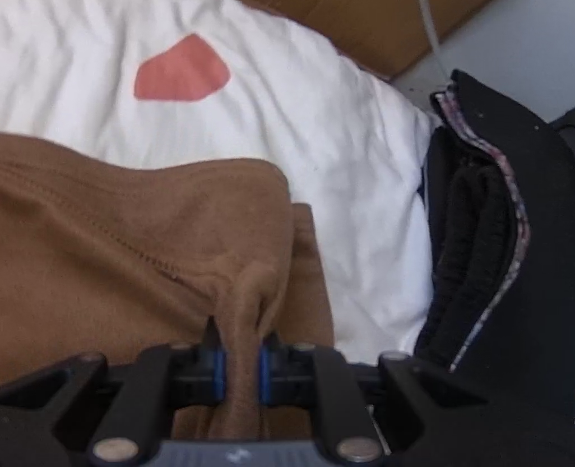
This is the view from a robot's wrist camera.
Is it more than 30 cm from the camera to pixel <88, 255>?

no

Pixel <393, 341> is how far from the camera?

25.9 cm

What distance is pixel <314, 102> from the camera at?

28.9 cm

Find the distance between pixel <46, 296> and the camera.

15.0 cm

